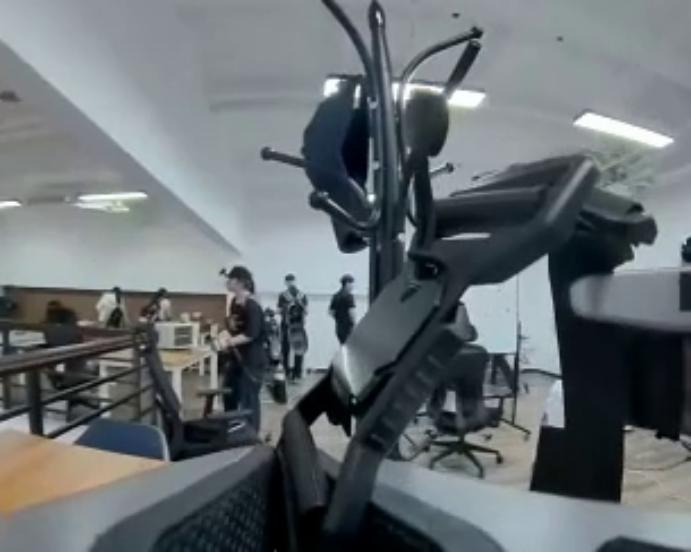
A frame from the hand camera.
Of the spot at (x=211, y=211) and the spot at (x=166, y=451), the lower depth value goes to the spot at (x=166, y=451).
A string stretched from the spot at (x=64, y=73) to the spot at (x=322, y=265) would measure 4.81 meters.
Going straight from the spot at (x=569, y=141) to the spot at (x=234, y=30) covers 4.22 meters.
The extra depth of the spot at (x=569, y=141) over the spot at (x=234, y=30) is 1.65 meters.
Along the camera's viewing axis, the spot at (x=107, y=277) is 4.47 meters out.
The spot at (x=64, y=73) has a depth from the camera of 1.10 meters.
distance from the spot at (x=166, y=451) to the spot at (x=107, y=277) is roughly 4.72 meters
